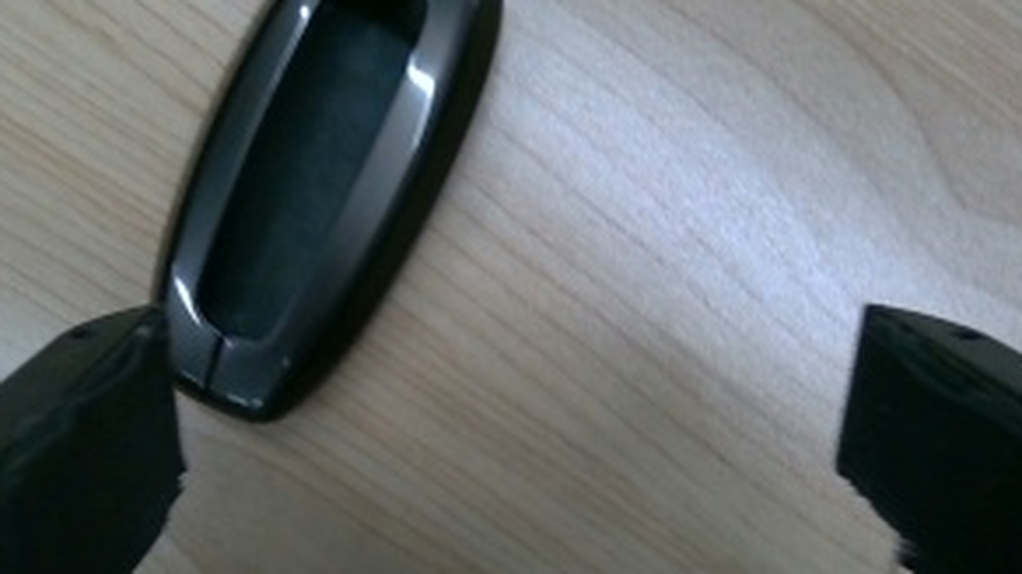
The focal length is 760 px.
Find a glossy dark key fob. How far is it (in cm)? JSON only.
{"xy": [334, 131], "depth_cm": 12.4}
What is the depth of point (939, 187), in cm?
13.1
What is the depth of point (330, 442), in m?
0.14
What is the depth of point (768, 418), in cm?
13.1
